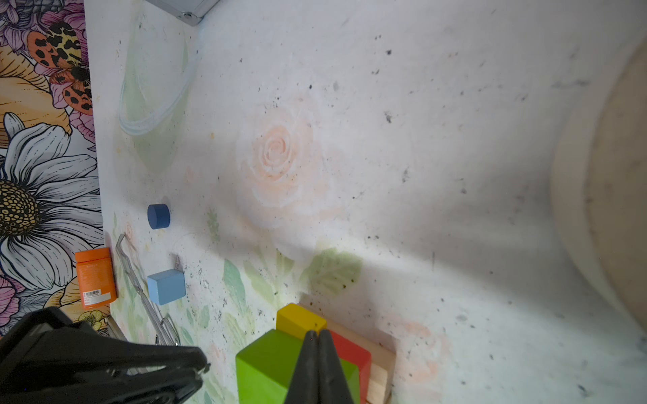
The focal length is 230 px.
The depth of the point at (560, 345) is nine centimetres.
Relative to the camera, the point at (364, 29) sits at a depth of twelve centimetres.
The vector from the point at (466, 75) to the dark blue cylinder @ (158, 216) has a length of thirty-three centimetres.
The z-distance from the camera to the dark blue cylinder @ (158, 216) is twenty-nine centimetres.
Measured point to point, the point at (81, 359) and the orange bottle @ (95, 276) are forty-seven centimetres apart.
